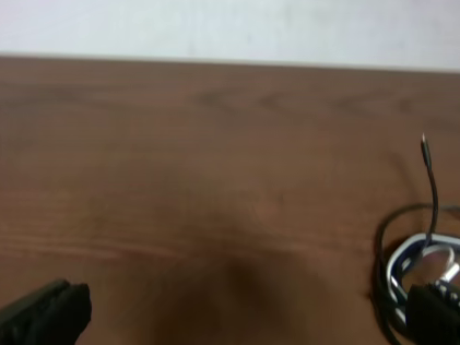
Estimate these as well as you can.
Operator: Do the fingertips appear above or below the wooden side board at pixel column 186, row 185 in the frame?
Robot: Below
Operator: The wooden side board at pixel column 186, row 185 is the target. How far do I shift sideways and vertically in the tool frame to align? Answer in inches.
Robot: 2.8 inches left and 4.4 inches down
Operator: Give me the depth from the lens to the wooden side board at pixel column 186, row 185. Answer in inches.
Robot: 15.6 inches
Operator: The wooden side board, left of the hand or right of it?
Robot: Left
